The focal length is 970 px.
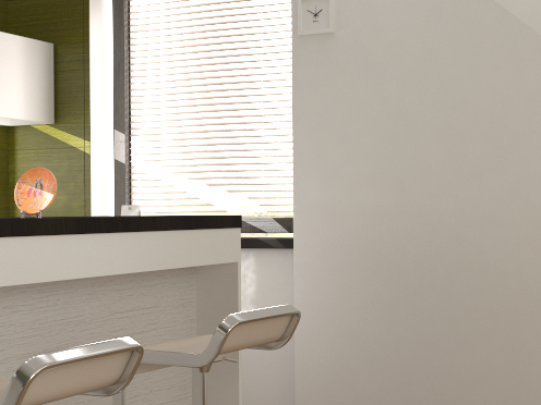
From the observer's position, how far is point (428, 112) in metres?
4.22

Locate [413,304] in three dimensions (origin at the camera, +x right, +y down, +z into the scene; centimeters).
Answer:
(64, 45, 425)

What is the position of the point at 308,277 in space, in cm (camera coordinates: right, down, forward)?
(18, 35, 449)

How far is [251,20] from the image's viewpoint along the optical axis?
16.3 feet

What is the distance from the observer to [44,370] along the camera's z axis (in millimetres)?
2011

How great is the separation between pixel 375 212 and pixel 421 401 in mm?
861

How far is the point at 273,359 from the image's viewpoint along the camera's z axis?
15.4ft

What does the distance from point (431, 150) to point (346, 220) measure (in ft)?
1.68

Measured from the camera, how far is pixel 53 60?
5.32m

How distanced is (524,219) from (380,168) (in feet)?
2.26

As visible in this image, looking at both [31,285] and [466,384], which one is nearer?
[31,285]

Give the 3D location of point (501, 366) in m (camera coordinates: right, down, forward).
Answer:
(0.98, 0.70, 4.07)

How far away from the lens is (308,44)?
4.50 meters

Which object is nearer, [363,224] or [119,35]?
[363,224]

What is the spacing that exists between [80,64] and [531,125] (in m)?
2.48

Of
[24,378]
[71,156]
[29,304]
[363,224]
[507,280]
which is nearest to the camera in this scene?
[24,378]

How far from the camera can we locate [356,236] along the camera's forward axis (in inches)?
172

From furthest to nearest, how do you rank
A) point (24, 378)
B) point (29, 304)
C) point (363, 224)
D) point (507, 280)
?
1. point (363, 224)
2. point (507, 280)
3. point (29, 304)
4. point (24, 378)

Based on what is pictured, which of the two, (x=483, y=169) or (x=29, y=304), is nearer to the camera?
(x=29, y=304)

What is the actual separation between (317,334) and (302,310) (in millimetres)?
134

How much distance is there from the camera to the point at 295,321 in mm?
3058

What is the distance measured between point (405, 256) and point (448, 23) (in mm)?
1042

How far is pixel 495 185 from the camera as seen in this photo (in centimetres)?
408
